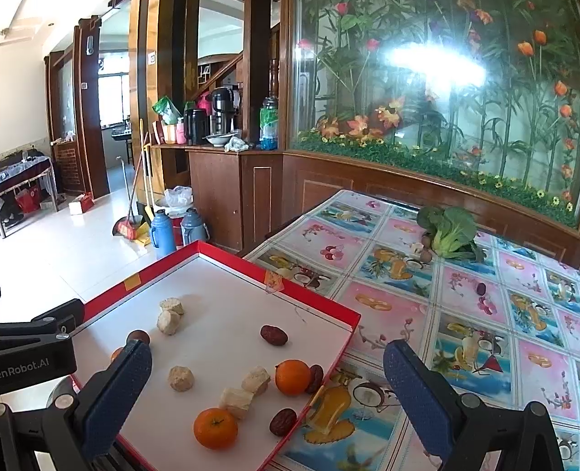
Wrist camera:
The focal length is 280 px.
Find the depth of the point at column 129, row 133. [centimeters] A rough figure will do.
355 cm.
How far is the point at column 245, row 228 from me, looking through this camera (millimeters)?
Close to 1688 mm.
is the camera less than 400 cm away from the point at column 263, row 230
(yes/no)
Yes
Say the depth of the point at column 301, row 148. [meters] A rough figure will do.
Close to 1.53 m.
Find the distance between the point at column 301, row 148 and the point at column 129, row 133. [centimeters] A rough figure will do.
About 337 cm, straight-line.
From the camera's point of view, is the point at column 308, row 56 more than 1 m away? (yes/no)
Yes
